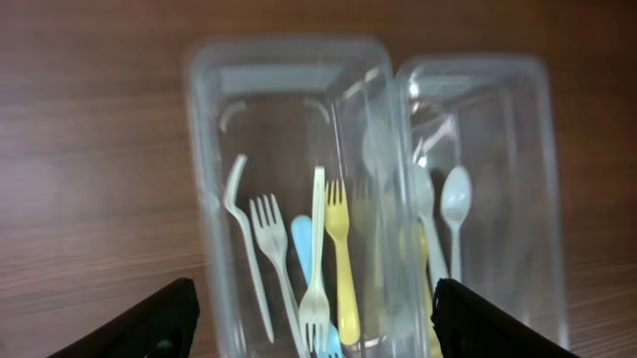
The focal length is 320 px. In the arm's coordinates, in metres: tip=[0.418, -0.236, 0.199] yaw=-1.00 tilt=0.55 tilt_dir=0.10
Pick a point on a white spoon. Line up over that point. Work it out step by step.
White spoon: pixel (456, 189)
Where the gripper would land: (256, 220)
Error right in the image ≈ 0.204 m
Error up in the image ≈ 0.032 m
Image right, in the arm's axes = (cos(yaw), sin(yaw)) = (cos(-1.00), sin(-1.00)) = (0.540, -0.841)
Image up, in the arm's axes = (-sin(yaw), cos(yaw)) = (0.841, 0.540)
Move = error right × image right + error up × image up = 0.204 × (0.540, -0.841) + 0.032 × (0.841, 0.540) = (0.137, -0.154) m
Target = tip + move = (0.418, -0.236) + (0.137, -0.154) = (0.555, -0.390) m
Distance to move = √(0.137² + (-0.154)²) = 0.206 m
Lined up to begin with (within 0.02 m)? 0.206 ≥ 0.02, so no
